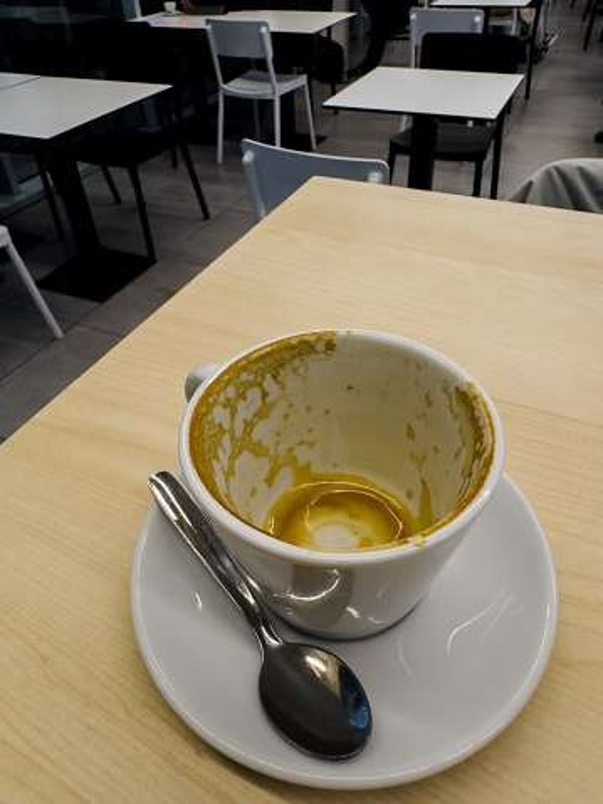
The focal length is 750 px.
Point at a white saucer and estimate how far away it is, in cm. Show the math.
Location: (397, 667)
Opposite edges: (148, 667), (551, 640)
Apparent span = sqrt((551 - 148)**2 + (667 - 640)**2) = 404 px
Physical span ~ 13.3 cm
Distance = focal length * physical span / apparent span = 750 * 13.3 / 404 = 24.7 cm
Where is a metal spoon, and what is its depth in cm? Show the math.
Location: (288, 667)
Opposite edges: (157, 475), (351, 754)
Apparent span = sqrt((351 - 157)**2 + (754 - 475)**2) = 340 px
Physical span ~ 10.6 cm
Distance = focal length * physical span / apparent span = 750 * 10.6 / 340 = 23.4 cm
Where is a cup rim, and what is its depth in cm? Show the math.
Location: (363, 554)
Opposite edges: (185, 480), (501, 457)
Apparent span = sqrt((501 - 185)**2 + (480 - 457)**2) = 317 px
Physical span ~ 9.0 cm
Distance = focal length * physical span / apparent span = 750 * 9.0 / 317 = 21.3 cm
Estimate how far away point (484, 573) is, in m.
0.267
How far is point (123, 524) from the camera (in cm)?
30.8
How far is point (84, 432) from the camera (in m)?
0.351
